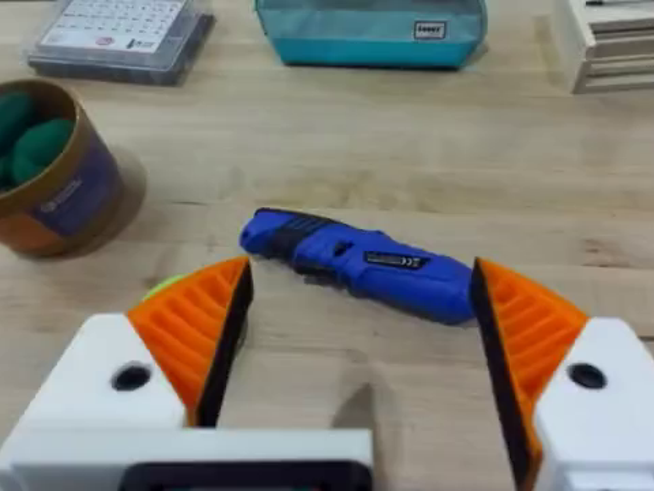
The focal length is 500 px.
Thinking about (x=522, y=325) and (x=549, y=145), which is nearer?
(x=522, y=325)

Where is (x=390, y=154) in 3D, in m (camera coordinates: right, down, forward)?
(0.047, -0.068, 0.368)

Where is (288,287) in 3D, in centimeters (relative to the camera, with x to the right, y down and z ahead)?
(-2.4, 2.6, 31.6)

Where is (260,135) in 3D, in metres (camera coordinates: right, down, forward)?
(-0.051, -0.085, 0.388)

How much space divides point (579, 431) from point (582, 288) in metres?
0.222

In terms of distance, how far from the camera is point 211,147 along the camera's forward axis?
0.386 m

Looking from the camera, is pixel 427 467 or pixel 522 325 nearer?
pixel 522 325

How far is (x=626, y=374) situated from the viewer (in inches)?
4.67

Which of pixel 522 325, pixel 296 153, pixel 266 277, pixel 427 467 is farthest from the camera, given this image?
pixel 296 153

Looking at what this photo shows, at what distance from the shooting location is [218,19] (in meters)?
0.440

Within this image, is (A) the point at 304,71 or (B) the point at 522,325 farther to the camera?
(A) the point at 304,71

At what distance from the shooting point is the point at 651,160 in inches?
13.27

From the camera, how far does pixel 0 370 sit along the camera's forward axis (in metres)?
0.319

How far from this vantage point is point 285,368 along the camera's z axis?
0.963 ft

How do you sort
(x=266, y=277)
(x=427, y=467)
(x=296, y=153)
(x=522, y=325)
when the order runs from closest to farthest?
(x=522, y=325) < (x=427, y=467) < (x=266, y=277) < (x=296, y=153)

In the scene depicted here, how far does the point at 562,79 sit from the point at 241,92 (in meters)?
0.254

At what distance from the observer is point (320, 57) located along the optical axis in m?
0.399

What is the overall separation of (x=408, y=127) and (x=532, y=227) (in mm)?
119

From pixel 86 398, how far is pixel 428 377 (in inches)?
8.01

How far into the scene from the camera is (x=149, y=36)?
0.412 m

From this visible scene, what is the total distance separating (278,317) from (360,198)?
10.4 centimetres

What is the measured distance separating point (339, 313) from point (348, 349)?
0.076ft

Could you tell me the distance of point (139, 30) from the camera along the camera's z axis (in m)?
0.415
